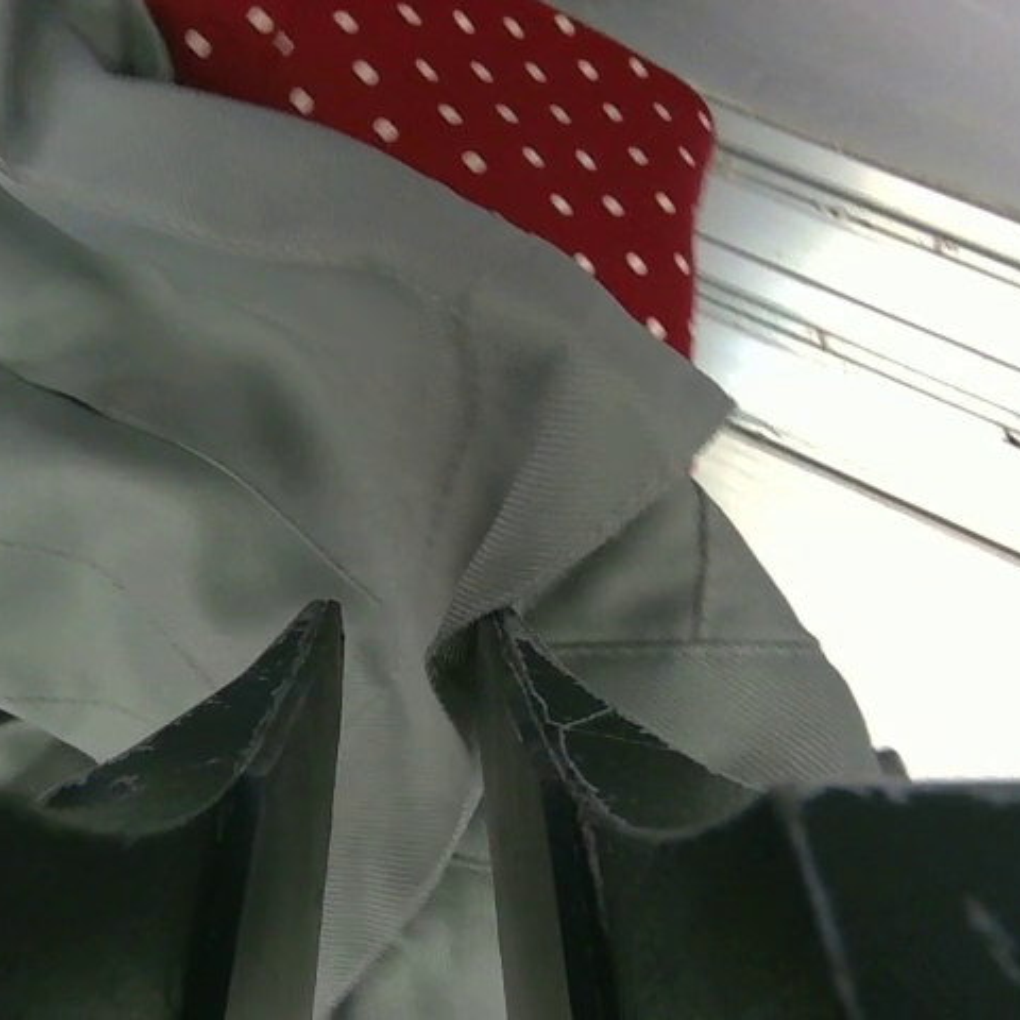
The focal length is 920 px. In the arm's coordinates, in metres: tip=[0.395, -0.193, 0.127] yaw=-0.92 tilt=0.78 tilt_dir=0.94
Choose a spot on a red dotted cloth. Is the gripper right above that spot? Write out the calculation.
Red dotted cloth: at (477, 86)
Spot straight below the gripper: (431, 592)
Gap right in the image ≈ 0.004 m
Gap up in the image ≈ 0.091 m
Image right, in the arm's axes = (cos(yaw), sin(yaw)) = (cos(-0.92), sin(-0.92)) = (0.606, -0.796)
Image up, in the arm's axes = (-sin(yaw), cos(yaw)) = (0.796, 0.606)
Move = gap right × image right + gap up × image up = 0.004 × (0.606, -0.796) + 0.091 × (0.796, 0.606) = (0.075, 0.052) m
New position = tip + move = (0.395, -0.193) + (0.075, 0.052) = (0.470, -0.141) m
Distance to move = √(0.075² + 0.052²) = 0.091 m
Lined up (within 0.02 m)? 0.091 ≥ 0.02, so no
